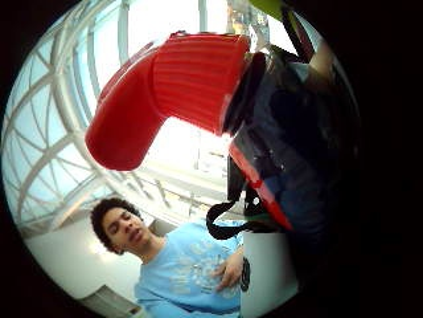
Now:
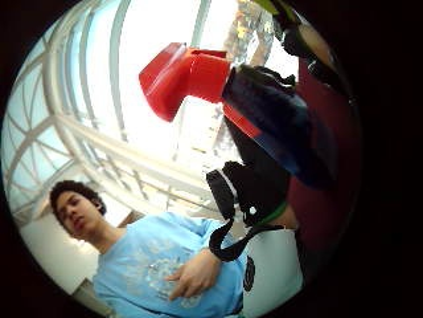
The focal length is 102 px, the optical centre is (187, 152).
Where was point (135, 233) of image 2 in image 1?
[177, 240]
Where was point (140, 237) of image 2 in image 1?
[183, 243]
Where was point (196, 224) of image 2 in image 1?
[229, 226]
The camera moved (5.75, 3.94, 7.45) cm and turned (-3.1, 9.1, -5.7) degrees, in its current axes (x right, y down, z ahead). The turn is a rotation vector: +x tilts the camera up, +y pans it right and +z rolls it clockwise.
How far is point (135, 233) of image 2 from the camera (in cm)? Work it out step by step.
Match in image 1: (177, 240)
Lens distortion: too large to triangulate
Depth by eye ~ 28.7 cm
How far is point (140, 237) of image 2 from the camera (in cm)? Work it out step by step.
Match in image 1: (183, 243)
Lens distortion: too large to triangulate
Depth by eye ~ 27.4 cm
